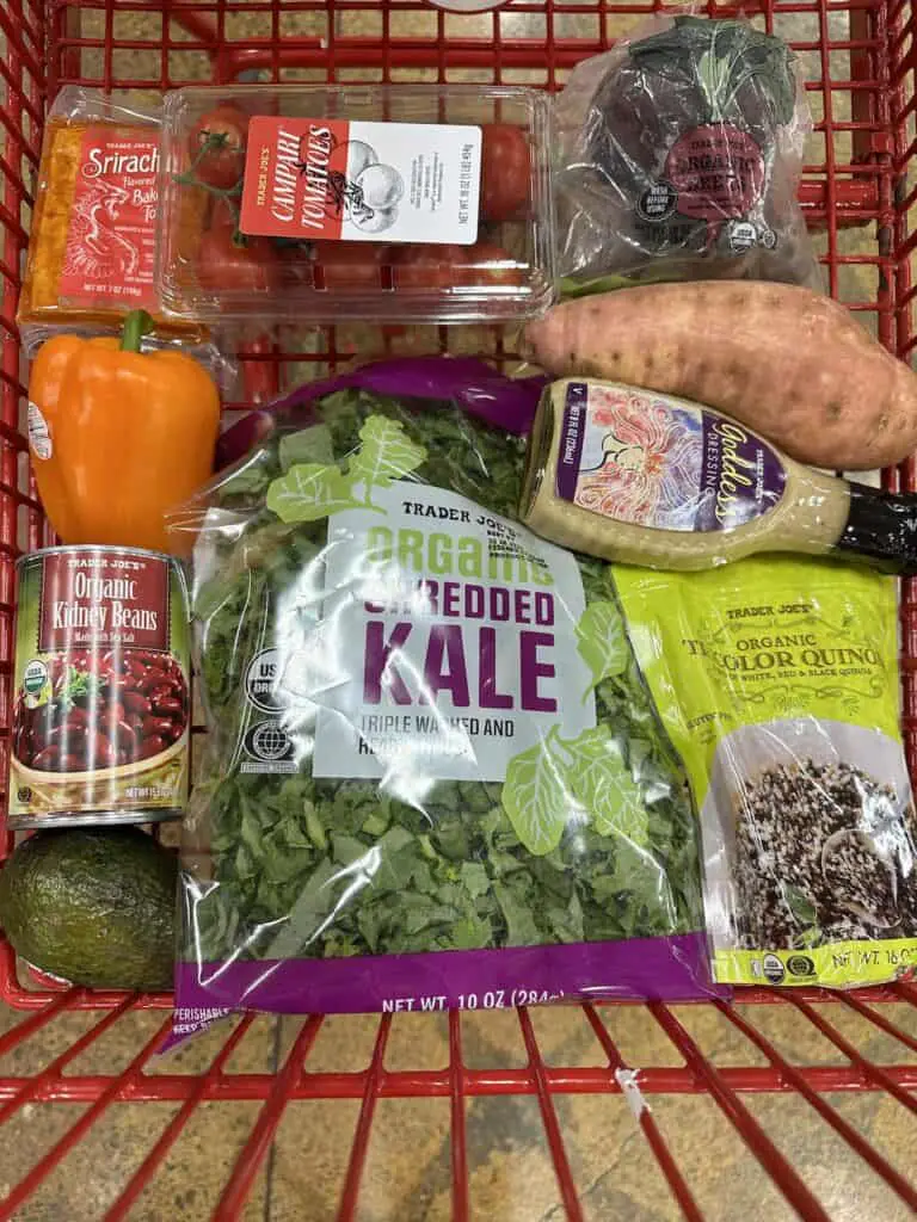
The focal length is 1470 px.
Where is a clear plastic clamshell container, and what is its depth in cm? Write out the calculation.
Position in the image: (355, 202)
Opposite edges: (160, 205), (549, 202)
Size in pixels = √((549 − 160)² + (205 − 202)²) = 389 px
Physical size ≈ 17.3 cm
Distance from the camera = focal length × physical size ÷ size in pixels = 1470 × 17.3 ÷ 389 = 65.4 cm
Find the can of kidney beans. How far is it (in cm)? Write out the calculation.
Position in the image: (99, 689)
Opposite edges: (94, 822), (104, 549)
Size in pixels = √((104 − 94)² + (822 − 549)²) = 273 px
Physical size ≈ 11.1 cm
Distance from the camera = focal length × physical size ÷ size in pixels = 1470 × 11.1 ÷ 273 = 59.8 cm
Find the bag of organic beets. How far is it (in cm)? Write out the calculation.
Position in the image: (683, 161)
Opposite edges: (620, 287), (745, 22)
Size in pixels = √((745 − 620)² + (287 − 22)²) = 293 px
Physical size ≈ 12.9 cm
Distance from the camera = focal length × physical size ÷ size in pixels = 1470 × 12.9 ÷ 293 = 64.7 cm
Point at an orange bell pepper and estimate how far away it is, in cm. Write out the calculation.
Position in the image: (118, 436)
Opposite edges: (121, 545), (129, 315)
Size in pixels = √((129 − 121)² + (545 − 315)²) = 230 px
Physical size ≈ 10.0 cm
Distance from the camera = focal length × physical size ÷ size in pixels = 1470 × 10.0 ÷ 230 = 63.9 cm
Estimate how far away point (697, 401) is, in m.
0.650
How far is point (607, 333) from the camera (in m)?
0.642
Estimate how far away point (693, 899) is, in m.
0.605
